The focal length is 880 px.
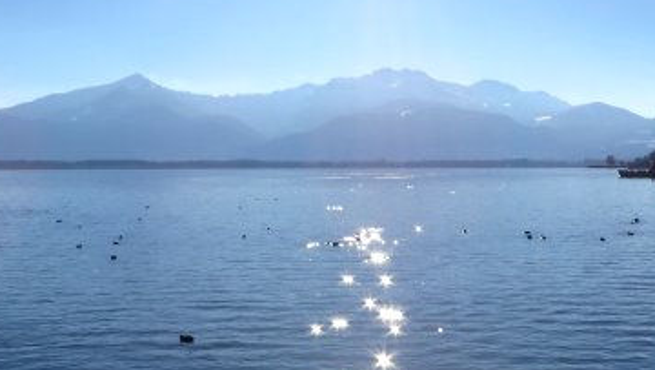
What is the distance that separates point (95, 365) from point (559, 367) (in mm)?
17249

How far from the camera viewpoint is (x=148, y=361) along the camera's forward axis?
33.4 meters

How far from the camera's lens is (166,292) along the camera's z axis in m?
51.5

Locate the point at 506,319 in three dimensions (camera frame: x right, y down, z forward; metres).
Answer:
(8.59, 6.47, 41.48)

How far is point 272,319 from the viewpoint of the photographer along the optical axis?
139 feet

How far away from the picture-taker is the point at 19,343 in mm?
37191

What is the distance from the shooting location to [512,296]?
48.6m

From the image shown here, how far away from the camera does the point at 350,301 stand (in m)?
48.1

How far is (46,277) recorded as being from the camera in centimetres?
5793

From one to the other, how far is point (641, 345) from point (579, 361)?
4.47m

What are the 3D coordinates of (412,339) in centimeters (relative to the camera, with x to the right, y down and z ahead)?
(368, 674, 3769)

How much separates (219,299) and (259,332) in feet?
32.3

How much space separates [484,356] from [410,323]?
822 cm

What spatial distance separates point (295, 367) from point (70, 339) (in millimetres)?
11238

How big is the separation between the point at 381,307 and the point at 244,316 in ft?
24.8

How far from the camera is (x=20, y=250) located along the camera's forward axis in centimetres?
7562

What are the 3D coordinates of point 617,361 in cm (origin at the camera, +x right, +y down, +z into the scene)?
(1093, 666, 3241)

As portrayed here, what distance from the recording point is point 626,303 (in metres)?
45.7
